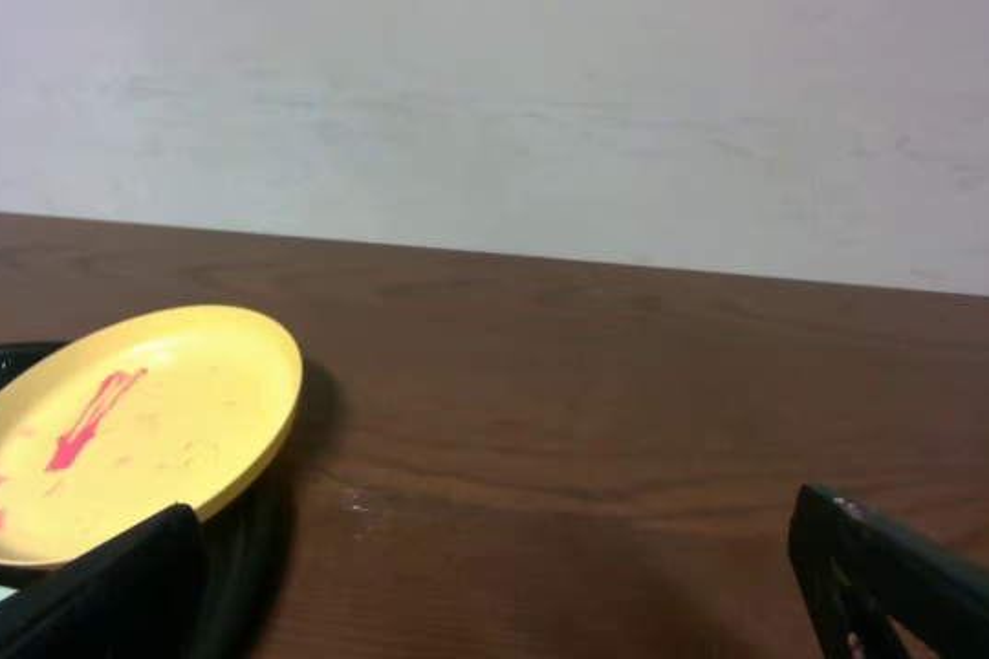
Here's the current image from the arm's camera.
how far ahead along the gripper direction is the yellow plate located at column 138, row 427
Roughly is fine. roughly 21 cm
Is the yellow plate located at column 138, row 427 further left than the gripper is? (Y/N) Y
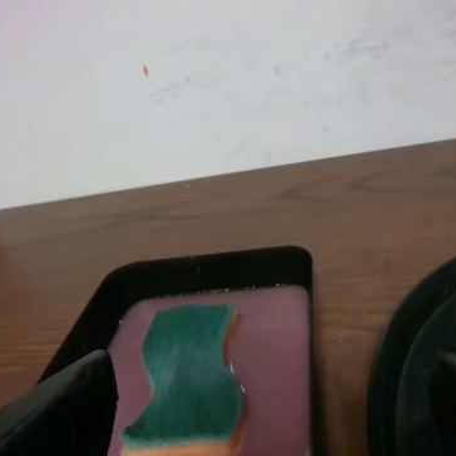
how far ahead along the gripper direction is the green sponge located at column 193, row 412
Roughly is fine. roughly 10 cm
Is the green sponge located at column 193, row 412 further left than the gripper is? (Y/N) Y
